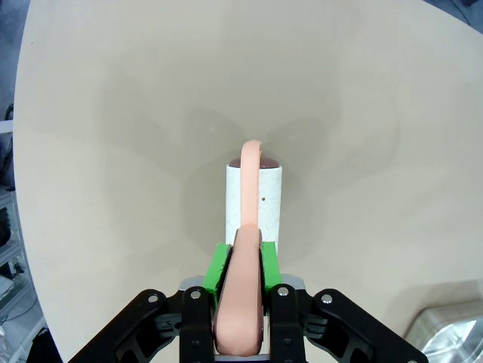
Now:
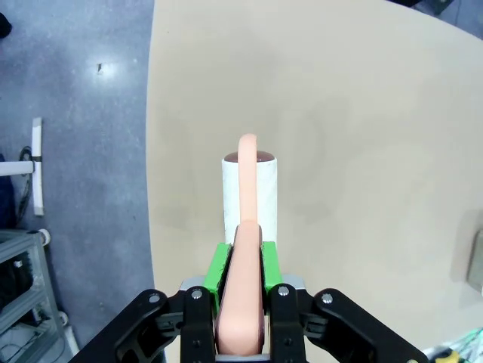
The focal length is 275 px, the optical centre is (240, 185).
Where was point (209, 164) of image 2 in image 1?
[58, 196]
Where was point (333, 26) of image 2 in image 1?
[224, 12]
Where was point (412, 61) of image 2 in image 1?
[362, 67]
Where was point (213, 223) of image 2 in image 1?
[67, 254]
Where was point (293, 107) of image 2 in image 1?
[143, 136]
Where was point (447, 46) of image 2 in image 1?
[439, 48]
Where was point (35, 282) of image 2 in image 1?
[12, 237]
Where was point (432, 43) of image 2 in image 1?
[412, 40]
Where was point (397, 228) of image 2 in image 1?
hidden
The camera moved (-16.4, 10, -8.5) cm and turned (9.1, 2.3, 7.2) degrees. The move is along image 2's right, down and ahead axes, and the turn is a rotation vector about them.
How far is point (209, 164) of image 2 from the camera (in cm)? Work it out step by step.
Match in image 1: (58, 196)
Lens distortion: too large to triangulate
Depth ~ 32.0 cm
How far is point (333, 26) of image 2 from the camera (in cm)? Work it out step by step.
Match in image 1: (224, 12)
Lens distortion: too large to triangulate
Depth ~ 31.2 cm
